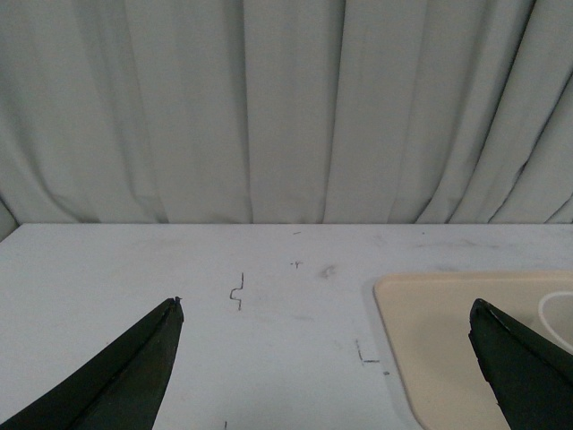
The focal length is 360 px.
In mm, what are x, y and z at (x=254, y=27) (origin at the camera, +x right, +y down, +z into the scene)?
(-36, -220, 405)

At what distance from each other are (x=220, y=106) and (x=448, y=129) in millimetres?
316

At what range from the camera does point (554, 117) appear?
480mm

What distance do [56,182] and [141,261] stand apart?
188 millimetres

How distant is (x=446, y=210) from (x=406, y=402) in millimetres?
349

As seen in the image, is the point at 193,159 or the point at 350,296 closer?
the point at 350,296

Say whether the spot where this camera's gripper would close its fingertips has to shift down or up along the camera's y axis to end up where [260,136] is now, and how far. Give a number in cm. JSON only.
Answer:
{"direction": "up", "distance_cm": 13.5}

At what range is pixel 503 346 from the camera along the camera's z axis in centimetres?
8.5

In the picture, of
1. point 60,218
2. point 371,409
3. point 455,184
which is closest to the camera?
point 371,409

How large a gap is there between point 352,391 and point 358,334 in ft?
0.244

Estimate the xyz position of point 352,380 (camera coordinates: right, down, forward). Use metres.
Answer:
(0.067, 0.161, 0.358)

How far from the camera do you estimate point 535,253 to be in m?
0.546

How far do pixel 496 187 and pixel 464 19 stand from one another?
25.6cm

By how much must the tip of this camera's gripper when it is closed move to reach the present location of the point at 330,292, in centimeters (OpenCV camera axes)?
(5.0, 7.3, 36.6)

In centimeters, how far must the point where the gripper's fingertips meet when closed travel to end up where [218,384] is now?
29.9

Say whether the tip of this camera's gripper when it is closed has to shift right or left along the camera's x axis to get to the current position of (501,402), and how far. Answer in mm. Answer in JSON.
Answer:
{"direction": "right", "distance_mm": 44}

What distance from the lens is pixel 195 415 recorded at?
32.6cm

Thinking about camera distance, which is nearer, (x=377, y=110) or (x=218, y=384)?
(x=218, y=384)

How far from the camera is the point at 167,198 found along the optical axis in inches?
21.88

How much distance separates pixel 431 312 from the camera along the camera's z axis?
0.436 meters

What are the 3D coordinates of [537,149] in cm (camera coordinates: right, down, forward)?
(36.2, -10.2, 51.0)

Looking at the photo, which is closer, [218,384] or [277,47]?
[218,384]

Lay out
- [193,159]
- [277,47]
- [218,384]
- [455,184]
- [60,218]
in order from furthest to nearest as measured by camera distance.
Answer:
1. [60,218]
2. [455,184]
3. [193,159]
4. [277,47]
5. [218,384]

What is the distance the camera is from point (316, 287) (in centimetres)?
47.6

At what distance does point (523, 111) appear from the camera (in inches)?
18.53

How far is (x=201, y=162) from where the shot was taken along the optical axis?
0.515m

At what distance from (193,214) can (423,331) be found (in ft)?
1.243
